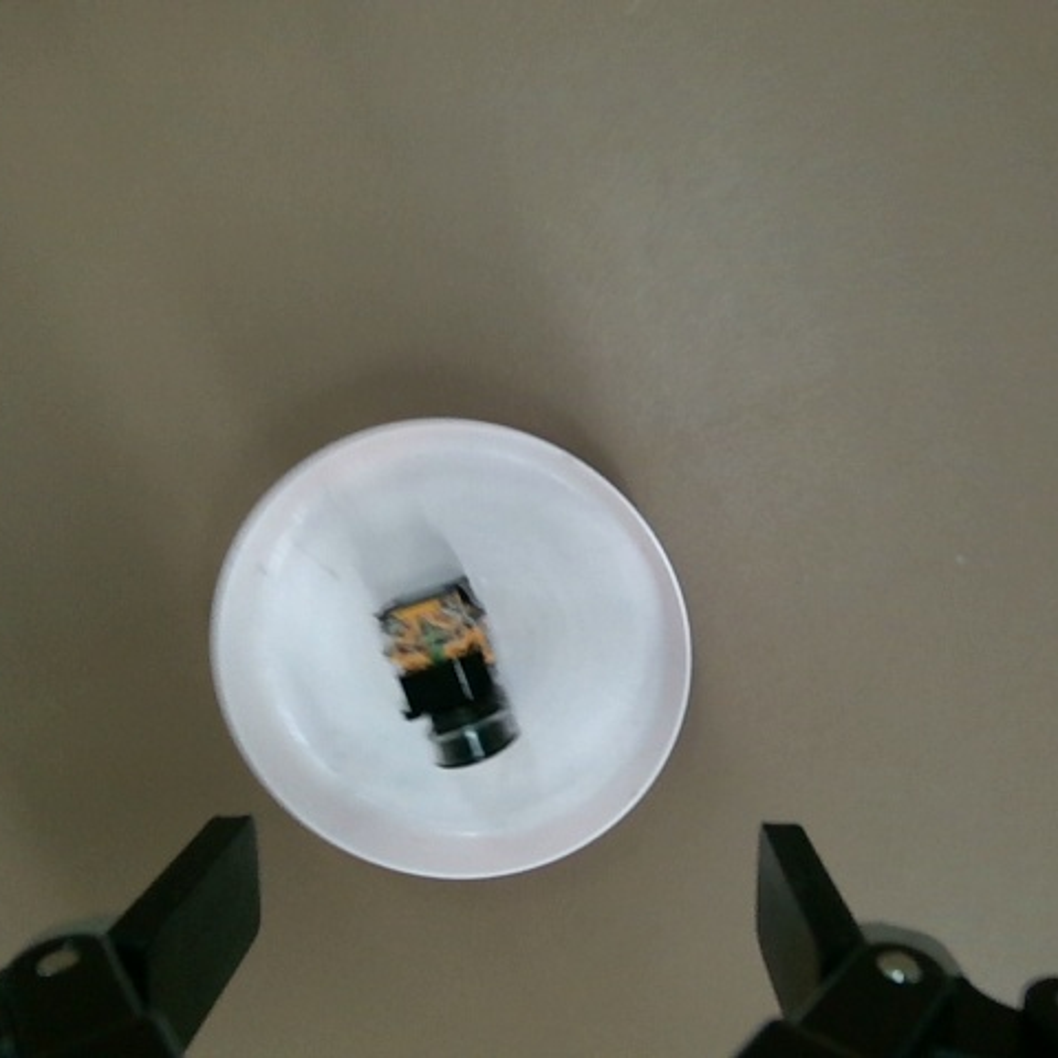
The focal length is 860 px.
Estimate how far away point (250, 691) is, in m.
0.341
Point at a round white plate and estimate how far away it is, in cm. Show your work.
Pixel: (402, 508)
Edge pixels: (212, 648), (688, 648)
Span in the image = 688 − 212 = 476 px
Physical span ≈ 18.6 cm
Distance from the camera = focal length × physical span ÷ span in the image = 860 × 18.6 ÷ 476 = 33.6 cm
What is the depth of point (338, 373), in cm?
32.7
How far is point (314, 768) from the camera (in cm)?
35.0
